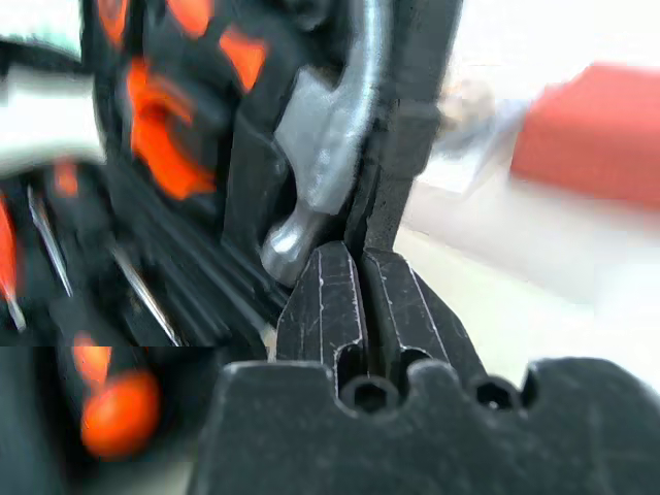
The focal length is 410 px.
### whether pixel column 243, row 55 is farther from the viewer than pixel column 140, row 184
Yes or no?
No

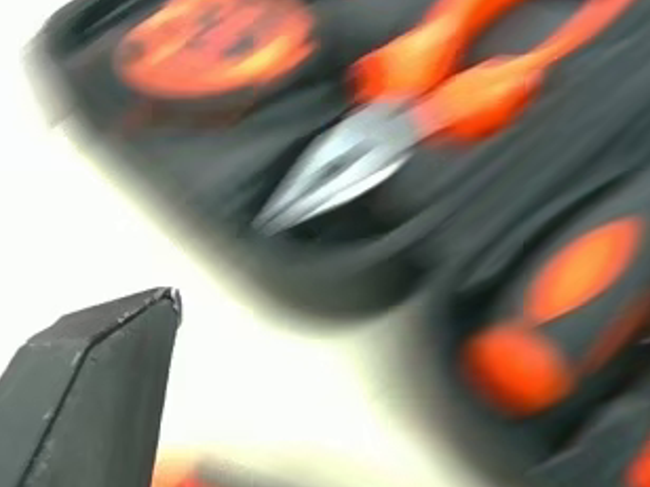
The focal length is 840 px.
### whether pixel column 148, row 201 is farther from the viewer than pixel column 444, row 184
Yes or no?
Yes

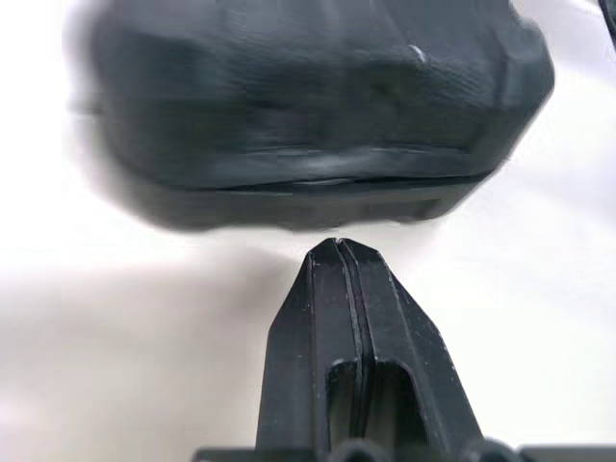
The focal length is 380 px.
### whether pixel column 364, row 319 is farther from the viewer than pixel column 453, row 123
Yes or no?
No

